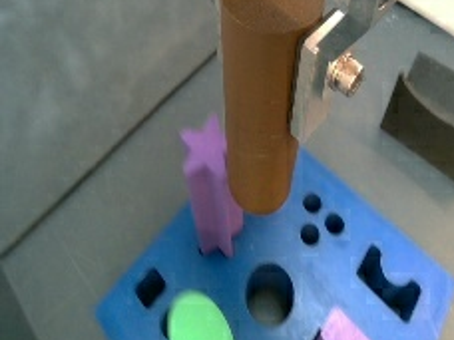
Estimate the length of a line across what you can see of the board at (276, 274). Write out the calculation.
Physical span ≈ 29.0 cm
Endpoints: (126, 274), (449, 274)
Span in the image = 449 − 126 = 323 px
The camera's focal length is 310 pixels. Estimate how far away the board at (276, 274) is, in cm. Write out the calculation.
Distance = focal length × physical span ÷ span in the image = 310 × 29.0 ÷ 323 = 27.8 cm
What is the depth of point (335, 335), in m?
0.208
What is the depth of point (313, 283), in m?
0.276
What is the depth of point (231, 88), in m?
0.145
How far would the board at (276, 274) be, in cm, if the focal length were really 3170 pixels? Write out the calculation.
Distance = focal length × physical span ÷ span in the image = 3170 × 29.0 ÷ 323 = 284.6 cm
